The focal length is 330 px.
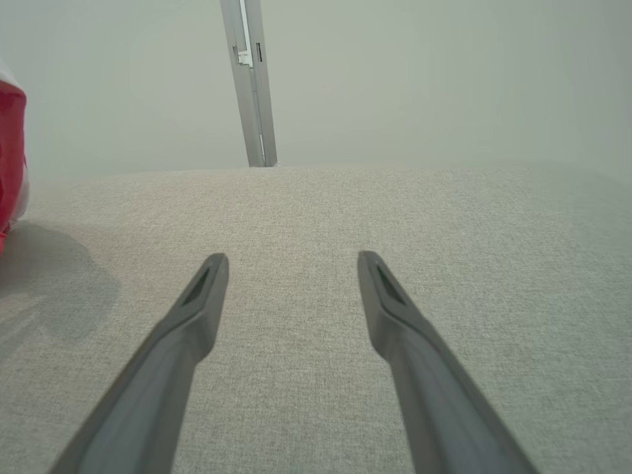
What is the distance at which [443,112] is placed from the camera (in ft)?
2.370

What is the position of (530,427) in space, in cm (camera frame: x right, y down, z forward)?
(10.9, 9.7, 17.3)

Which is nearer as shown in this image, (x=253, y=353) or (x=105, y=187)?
(x=253, y=353)

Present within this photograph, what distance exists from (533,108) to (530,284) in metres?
0.625

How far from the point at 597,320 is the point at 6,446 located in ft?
1.224

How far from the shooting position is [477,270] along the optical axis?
263mm

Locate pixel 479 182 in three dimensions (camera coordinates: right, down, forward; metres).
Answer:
(0.188, -0.064, 0.395)

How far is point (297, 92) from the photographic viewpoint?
0.708 metres

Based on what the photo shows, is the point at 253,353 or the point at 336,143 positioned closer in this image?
the point at 253,353

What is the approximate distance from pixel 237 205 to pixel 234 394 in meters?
0.217

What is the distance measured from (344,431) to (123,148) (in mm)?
853

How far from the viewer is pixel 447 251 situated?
0.282m

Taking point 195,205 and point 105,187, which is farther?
point 105,187

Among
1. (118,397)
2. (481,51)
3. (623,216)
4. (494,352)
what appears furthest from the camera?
(481,51)

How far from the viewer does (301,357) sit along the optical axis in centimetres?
20.3

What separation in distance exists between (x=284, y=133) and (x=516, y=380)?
2.237ft

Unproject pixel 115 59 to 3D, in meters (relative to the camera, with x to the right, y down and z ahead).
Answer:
(-0.440, -0.393, 0.658)

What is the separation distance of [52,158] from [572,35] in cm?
120.9

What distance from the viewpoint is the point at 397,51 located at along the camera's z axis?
0.658m

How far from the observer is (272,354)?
0.669 ft

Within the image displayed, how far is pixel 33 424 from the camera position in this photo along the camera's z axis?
16.9 centimetres

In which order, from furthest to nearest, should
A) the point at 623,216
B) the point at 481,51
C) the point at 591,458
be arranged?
the point at 481,51 → the point at 623,216 → the point at 591,458

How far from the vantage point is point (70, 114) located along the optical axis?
0.724 meters
